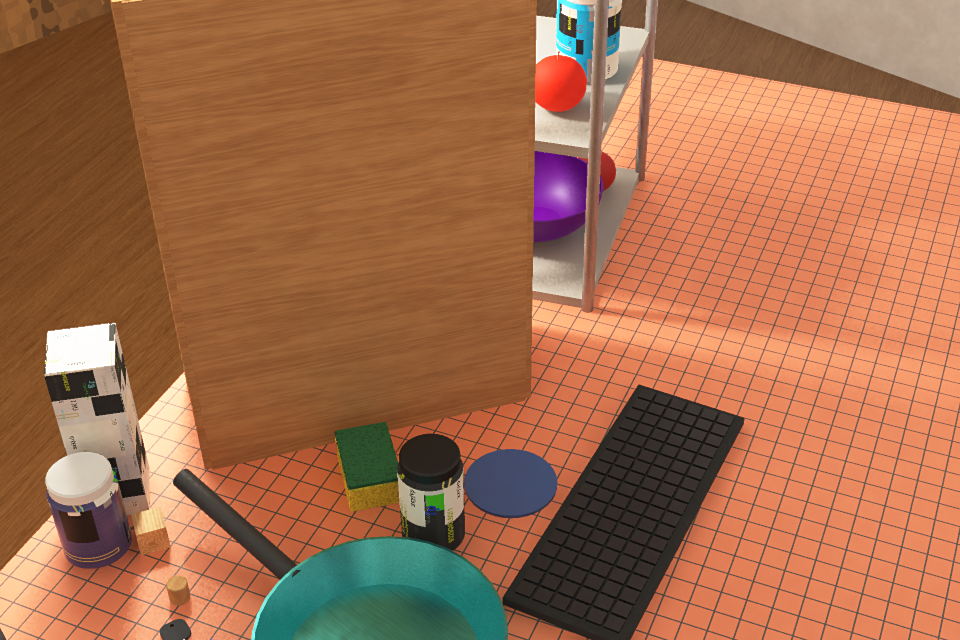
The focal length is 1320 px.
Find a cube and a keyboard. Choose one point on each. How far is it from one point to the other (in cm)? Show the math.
Cube: at (150, 531), depth ≈ 135.7 cm
Keyboard: at (625, 517), depth ≈ 138.2 cm
Gap in the image plane ≈ 49.1 cm
Depth gap = 138.2 − 135.7 = 2.5 cm
Distance = √(gap in the image plane² + depth gap²) = √(49.1² + 2.5²) = 49.2 cm
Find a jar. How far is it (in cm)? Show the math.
Position in the image: (432, 490)
Edges: (429, 434), (432, 542)
Span in the image = √((432 − 429)² + (542 − 434)²) = 108 px
True span ≈ 11.1 cm
Distance = focal length × true span / span in the image = 1320 × 11.1 / 108 = 135.7 cm
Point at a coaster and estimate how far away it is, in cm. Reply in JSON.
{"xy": [510, 483], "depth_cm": 144.1}
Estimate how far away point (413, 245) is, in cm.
136.9
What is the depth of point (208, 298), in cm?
133.1
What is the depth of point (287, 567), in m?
1.297
